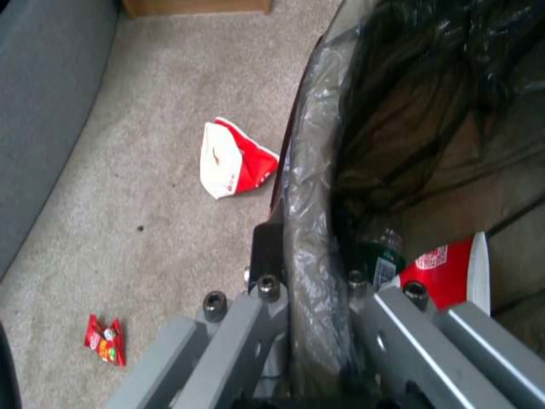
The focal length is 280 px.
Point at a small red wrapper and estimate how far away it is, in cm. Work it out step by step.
Pixel: (104, 338)
Opposite edges: (85, 336), (125, 344)
Size in the image = √((125 − 85)² + (344 − 336)²) = 41 px
Actual size ≈ 6.6 cm
Depth = focal length × actual size / size in the image = 280 × 6.6 / 41 = 45.1 cm
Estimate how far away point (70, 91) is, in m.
0.570
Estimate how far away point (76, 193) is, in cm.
56.5
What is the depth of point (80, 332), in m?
0.460
